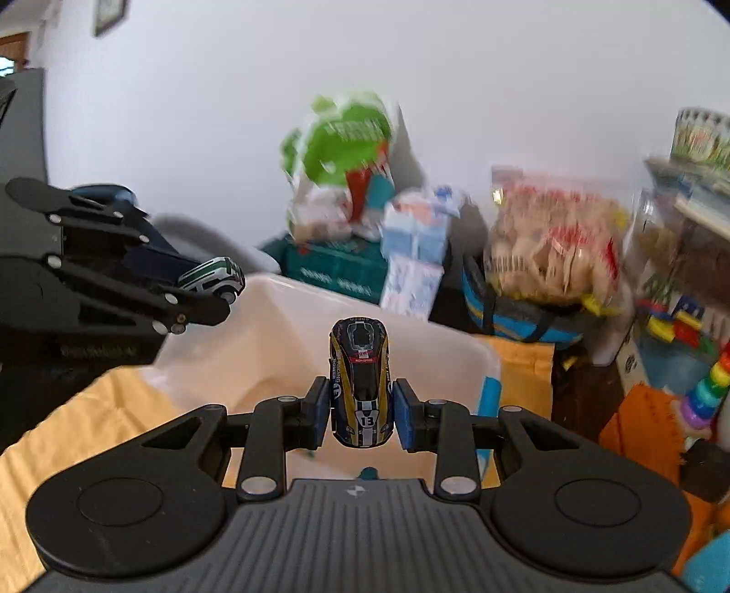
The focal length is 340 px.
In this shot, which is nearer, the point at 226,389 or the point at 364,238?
the point at 226,389

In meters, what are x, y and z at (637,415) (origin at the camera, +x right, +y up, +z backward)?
(0.321, -0.126, -0.286)

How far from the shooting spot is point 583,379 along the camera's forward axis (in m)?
0.47

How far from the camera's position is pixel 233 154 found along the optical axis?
74.2 centimetres

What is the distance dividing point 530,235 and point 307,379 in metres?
0.37

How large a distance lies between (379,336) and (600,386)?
20.38 inches

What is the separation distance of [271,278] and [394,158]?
0.41 meters

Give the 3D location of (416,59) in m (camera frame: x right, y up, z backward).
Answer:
(0.098, 0.456, -0.498)

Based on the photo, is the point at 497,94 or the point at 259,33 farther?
the point at 259,33

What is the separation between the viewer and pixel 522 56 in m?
0.42

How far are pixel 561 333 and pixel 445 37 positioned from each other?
0.54m

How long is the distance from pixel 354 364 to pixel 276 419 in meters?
0.05

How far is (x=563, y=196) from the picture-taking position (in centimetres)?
46.3

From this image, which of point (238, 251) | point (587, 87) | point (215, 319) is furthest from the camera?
point (238, 251)

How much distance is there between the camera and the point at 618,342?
47.9 cm

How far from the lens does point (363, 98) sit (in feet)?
1.82

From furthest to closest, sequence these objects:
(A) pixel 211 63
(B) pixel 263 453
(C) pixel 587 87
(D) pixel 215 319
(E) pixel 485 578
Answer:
1. (A) pixel 211 63
2. (C) pixel 587 87
3. (D) pixel 215 319
4. (B) pixel 263 453
5. (E) pixel 485 578

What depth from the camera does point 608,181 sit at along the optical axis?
0.46 metres

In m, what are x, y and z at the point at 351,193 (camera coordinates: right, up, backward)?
(-0.018, 0.186, -0.531)

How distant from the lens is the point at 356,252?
1.827 ft

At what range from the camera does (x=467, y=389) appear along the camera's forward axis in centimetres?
28.8

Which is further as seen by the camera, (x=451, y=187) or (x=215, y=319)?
(x=451, y=187)

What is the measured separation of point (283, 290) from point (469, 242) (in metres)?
0.42
